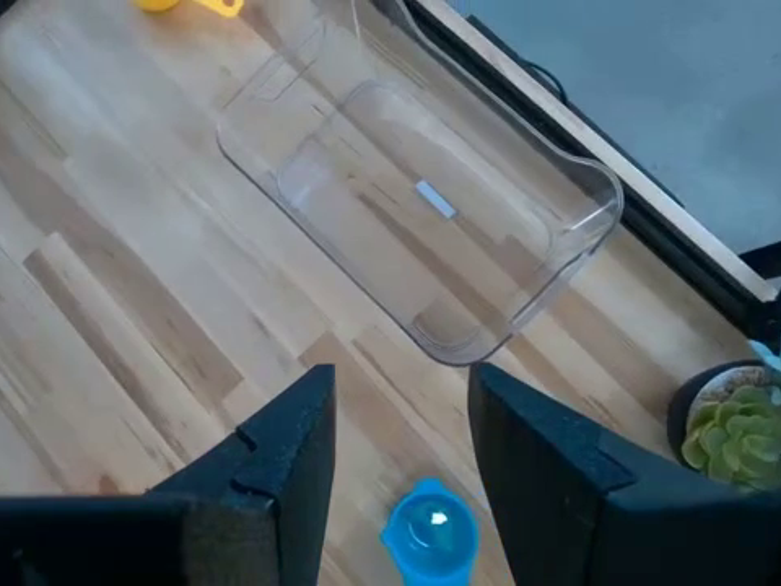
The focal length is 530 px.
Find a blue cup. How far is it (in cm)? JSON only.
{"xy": [430, 536], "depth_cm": 40.3}
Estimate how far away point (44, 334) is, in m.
0.482
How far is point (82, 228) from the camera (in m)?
0.492
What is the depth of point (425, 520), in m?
0.402
